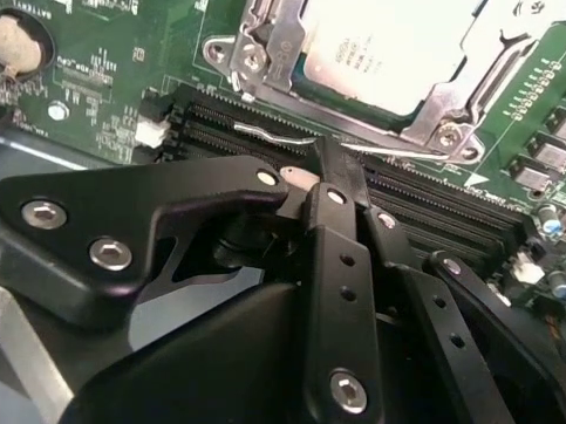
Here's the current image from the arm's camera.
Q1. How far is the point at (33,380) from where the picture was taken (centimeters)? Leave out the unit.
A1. 7.0

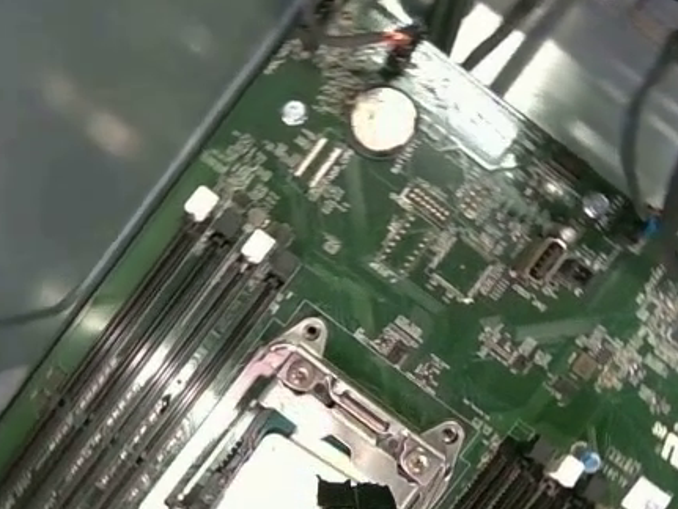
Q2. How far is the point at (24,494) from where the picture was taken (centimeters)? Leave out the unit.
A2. 19.5

